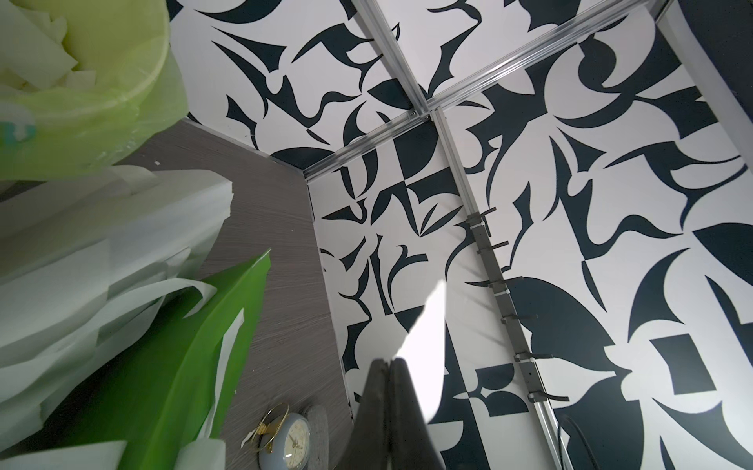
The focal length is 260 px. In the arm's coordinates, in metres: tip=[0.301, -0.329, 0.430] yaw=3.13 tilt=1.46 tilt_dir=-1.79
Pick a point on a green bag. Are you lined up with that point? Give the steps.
Green bag: pixel (153, 400)
Going straight down, the gripper lands at: (112, 443)
Gap right in the image ≈ 0.013 m
Gap up in the image ≈ 0.025 m
Image right, in the arm's axes = (cos(yaw), sin(yaw)) = (cos(3.13), sin(3.13)) = (-1.000, 0.012)
Image up, in the arm's axes = (-sin(yaw), cos(yaw)) = (-0.012, -1.000)
Move = gap right × image right + gap up × image up = 0.013 × (-1.000, 0.012) + 0.025 × (-0.012, -1.000) = (-0.013, -0.025) m
Target = tip + move = (0.301, -0.329) + (-0.013, -0.025) = (0.288, -0.354) m
Length of the move = √((-0.013)² + (-0.025)²) = 0.028 m
Lined up (within 0.02 m)? 0.028 ≥ 0.02, so no
